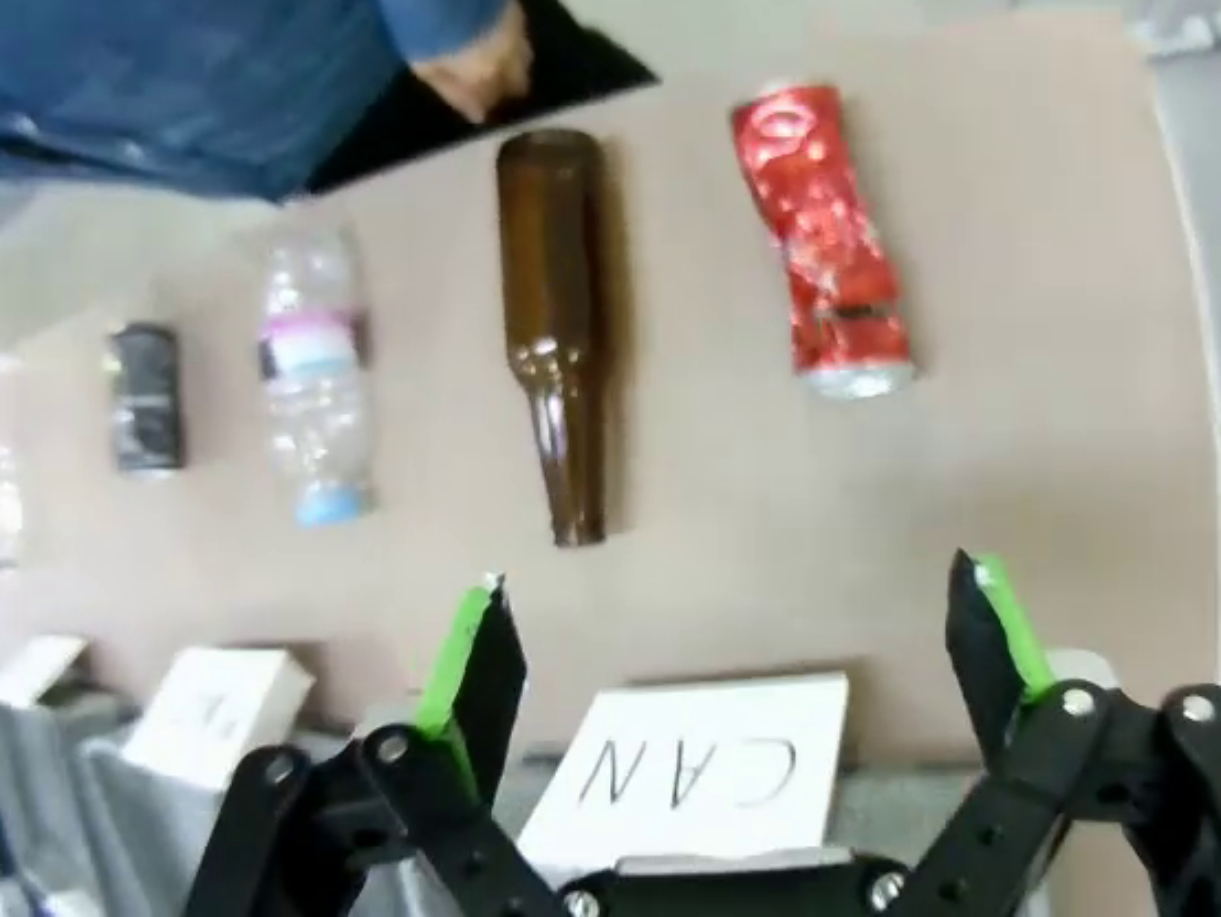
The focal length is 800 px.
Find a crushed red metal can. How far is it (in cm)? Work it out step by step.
Pixel: (823, 239)
Edge pixels: (782, 87), (866, 395)
Size in the image = sqrt((866 - 782)**2 + (395 - 87)**2) = 319 px
Actual size ~ 13.4 cm
Distance from the camera = focal length * actual size / size in the image = 800 * 13.4 / 319 = 33.6 cm
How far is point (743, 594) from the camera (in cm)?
37.0
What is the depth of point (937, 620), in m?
0.34
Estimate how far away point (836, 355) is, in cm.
31.0
